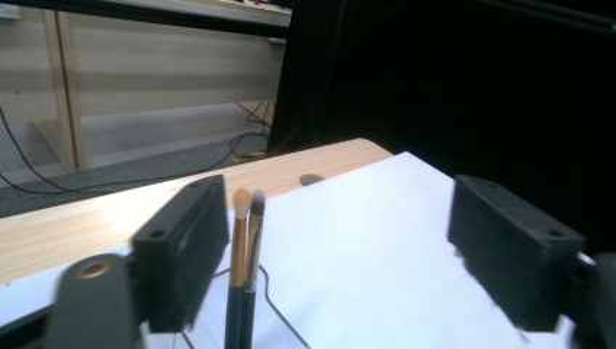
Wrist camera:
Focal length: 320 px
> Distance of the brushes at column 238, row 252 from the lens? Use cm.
About 15.8 cm.
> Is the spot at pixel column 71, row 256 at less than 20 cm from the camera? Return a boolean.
False
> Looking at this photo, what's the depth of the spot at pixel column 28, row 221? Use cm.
About 29.3 cm.
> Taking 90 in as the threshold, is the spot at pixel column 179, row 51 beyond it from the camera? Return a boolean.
False
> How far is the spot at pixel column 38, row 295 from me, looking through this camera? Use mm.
About 219 mm.
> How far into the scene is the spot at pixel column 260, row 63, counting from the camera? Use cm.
About 178.9 cm.
